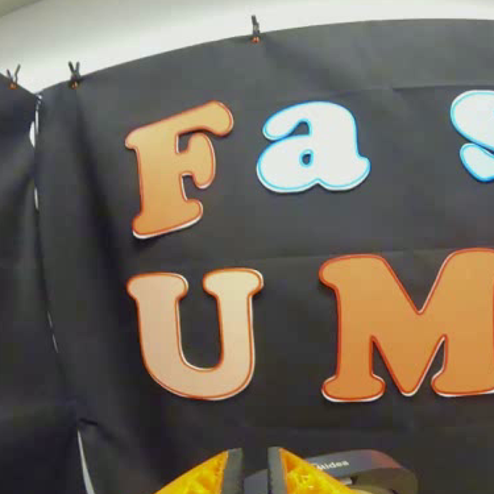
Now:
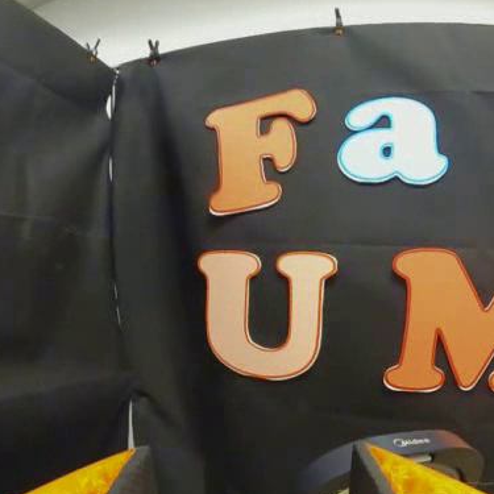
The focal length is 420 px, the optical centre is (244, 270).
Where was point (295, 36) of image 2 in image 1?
[213, 47]
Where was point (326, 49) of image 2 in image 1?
[242, 58]
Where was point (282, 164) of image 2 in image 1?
[202, 180]
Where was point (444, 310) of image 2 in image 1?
[377, 316]
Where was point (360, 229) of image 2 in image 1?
[285, 241]
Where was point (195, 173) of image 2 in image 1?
[118, 196]
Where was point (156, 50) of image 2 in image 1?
[77, 72]
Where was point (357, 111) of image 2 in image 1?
[275, 119]
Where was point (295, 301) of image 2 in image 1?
[225, 319]
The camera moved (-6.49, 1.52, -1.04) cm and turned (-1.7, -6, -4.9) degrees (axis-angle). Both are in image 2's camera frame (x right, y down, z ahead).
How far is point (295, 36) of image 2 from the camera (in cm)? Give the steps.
Match in image 1: (213, 47)
Lens distortion: too large to triangulate
Depth ≈ 92.2 cm
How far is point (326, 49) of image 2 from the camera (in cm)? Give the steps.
Match in image 1: (242, 58)
Lens distortion: too large to triangulate
Depth ≈ 88.7 cm
